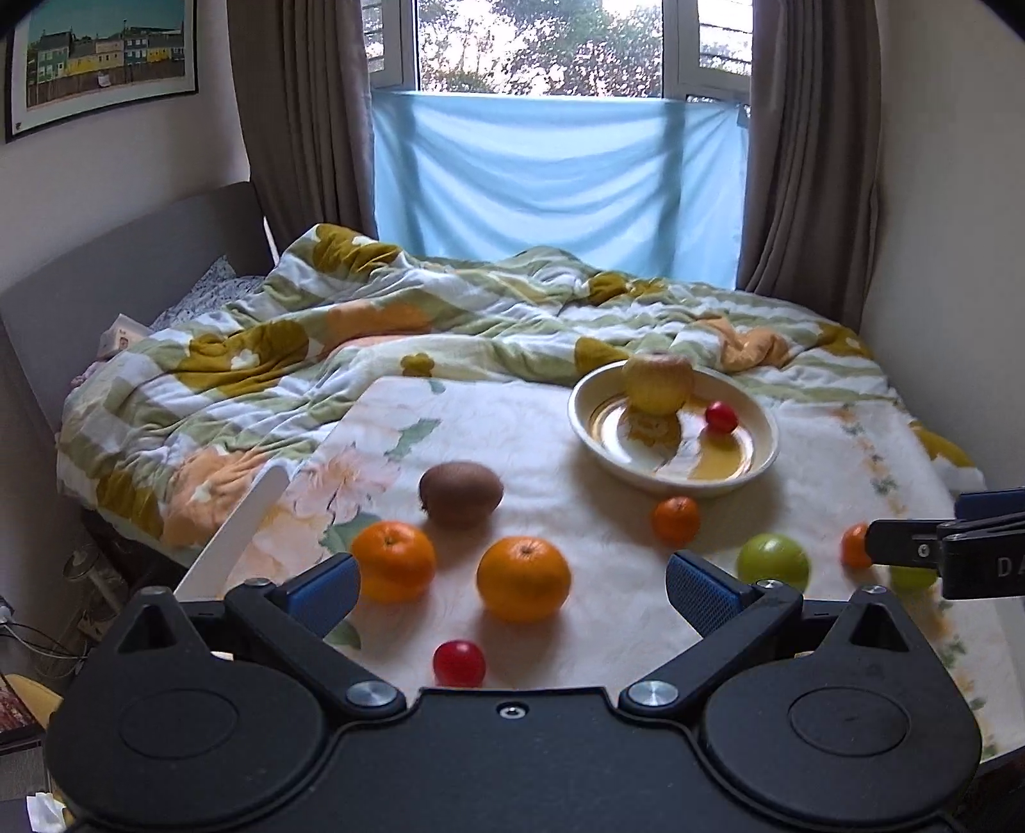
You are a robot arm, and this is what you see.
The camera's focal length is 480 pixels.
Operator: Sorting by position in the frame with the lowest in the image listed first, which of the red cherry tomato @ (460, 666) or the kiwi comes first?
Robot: the red cherry tomato
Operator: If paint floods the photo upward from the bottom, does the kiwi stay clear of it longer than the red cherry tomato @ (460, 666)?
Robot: yes
